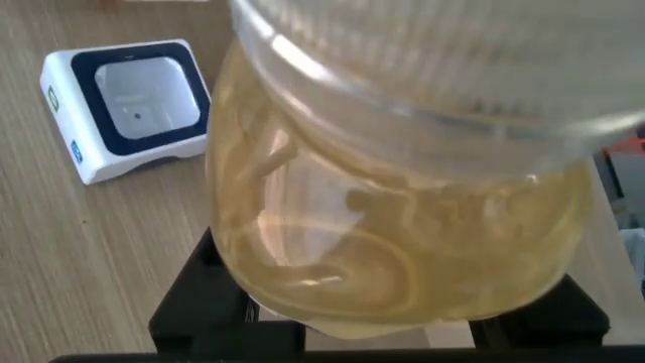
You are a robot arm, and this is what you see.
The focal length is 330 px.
Kindly provide the distance between the white barcode scanner at (x=127, y=106) and the point at (x=174, y=207). Report lengths in cm.
around 10.8 centimetres
Please give distance of the point at (x=26, y=295) from the point at (x=56, y=288). Report lengths in cm.
around 1.8 centimetres
What's the z-distance of the point at (x=56, y=288) from the camera? Report lengths in cm.
around 25.6 centimetres
Depth-wise, how much farther is the point at (x=174, y=207) than the white barcode scanner at (x=127, y=106)? Report lengths in cm.
around 6.4 centimetres
Guess how far the point at (x=198, y=118) is from the lens. Report lengths in cm.
around 29.1 centimetres
How far would I have to move to get from the point at (x=198, y=118) to the point at (x=40, y=63) in a straight line? Report lengths in cm.
around 14.2 centimetres
Is the point at (x=26, y=295) or is the point at (x=63, y=28) the farther one from the camera?
the point at (x=63, y=28)
